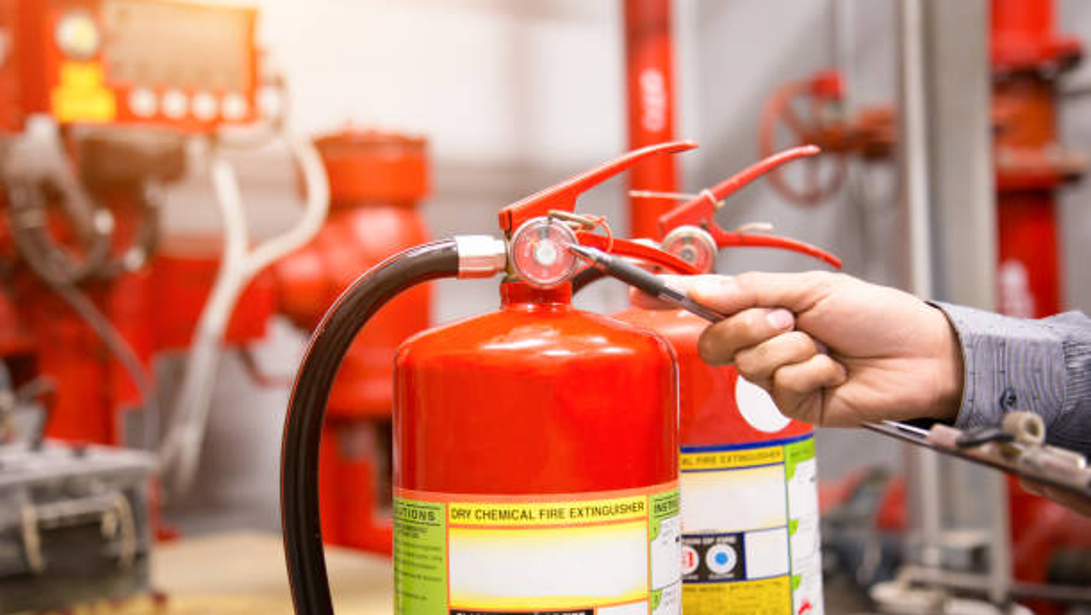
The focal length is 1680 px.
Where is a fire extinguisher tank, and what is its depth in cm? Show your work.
Pixel: (533, 403)
Edges: (394, 410), (672, 400)
Apparent size = √((672 - 394)² + (410 - 400)²) = 278 px
Physical size ≈ 13.6 cm
Depth = focal length · physical size / apparent size = 1680 · 13.6 / 278 = 82.2 cm
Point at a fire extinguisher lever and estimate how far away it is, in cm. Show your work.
Pixel: (578, 186)
Edges: (500, 223), (692, 141)
Apparent size = √((692 - 500)² + (223 - 141)²) = 209 px
Physical size ≈ 10.7 cm
Depth = focal length · physical size / apparent size = 1680 · 10.7 / 209 = 86.0 cm
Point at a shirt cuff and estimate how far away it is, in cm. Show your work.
Pixel: (1006, 366)
Edges: (936, 302), (1056, 419)
Apparent size = √((1056 - 936)² + (419 - 302)²) = 168 px
Physical size ≈ 9.6 cm
Depth = focal length · physical size / apparent size = 1680 · 9.6 / 168 = 96.0 cm
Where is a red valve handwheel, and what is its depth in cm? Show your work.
Pixel: (795, 134)
Edges: (787, 84), (815, 204)
Apparent size = √((815 - 787)² + (204 - 84)²) = 123 px
Physical size ≈ 20.5 cm
Depth = focal length · physical size / apparent size = 1680 · 20.5 / 123 = 280.0 cm
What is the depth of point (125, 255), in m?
1.675
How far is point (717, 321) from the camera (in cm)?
87.5
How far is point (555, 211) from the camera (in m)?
0.845
